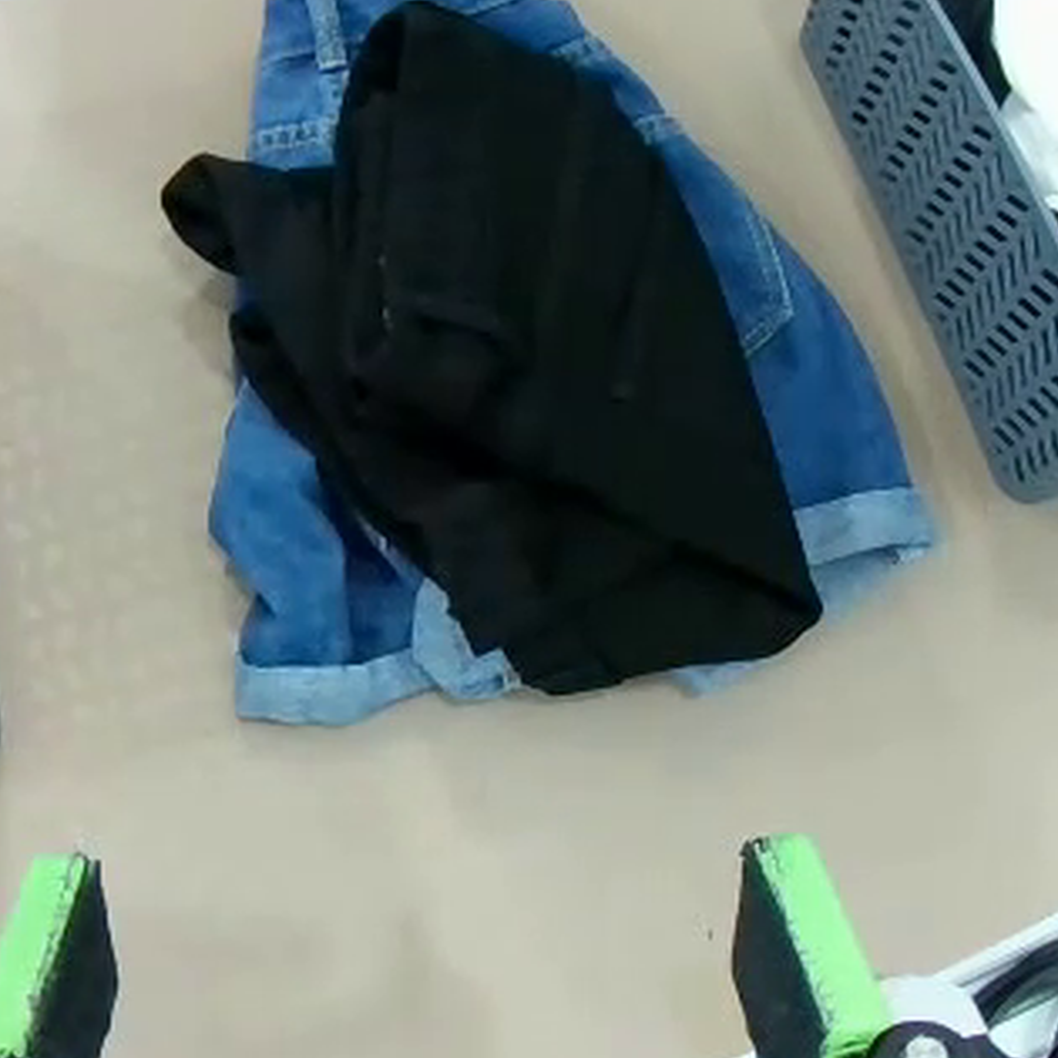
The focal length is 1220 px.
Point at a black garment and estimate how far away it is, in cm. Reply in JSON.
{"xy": [481, 317], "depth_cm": 42.9}
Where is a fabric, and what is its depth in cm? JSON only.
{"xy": [347, 633], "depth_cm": 46.0}
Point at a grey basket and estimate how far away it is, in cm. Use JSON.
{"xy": [982, 250], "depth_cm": 46.8}
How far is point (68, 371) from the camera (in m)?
0.524
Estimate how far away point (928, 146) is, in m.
0.490
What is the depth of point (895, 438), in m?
0.488
